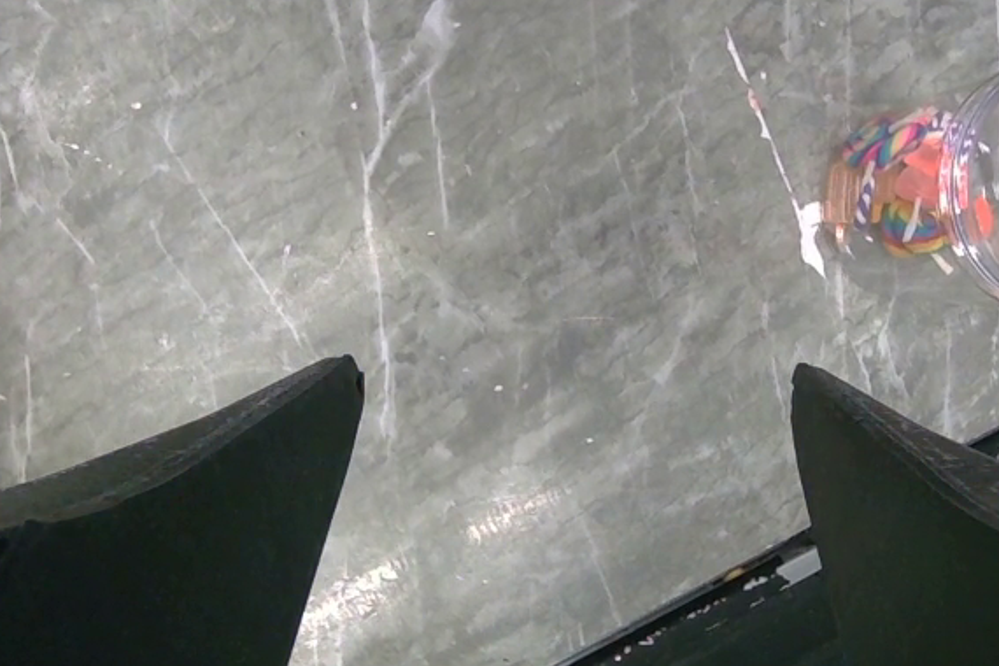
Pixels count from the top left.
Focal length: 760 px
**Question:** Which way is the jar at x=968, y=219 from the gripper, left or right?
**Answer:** Right.

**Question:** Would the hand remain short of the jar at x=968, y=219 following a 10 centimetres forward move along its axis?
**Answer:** Yes.

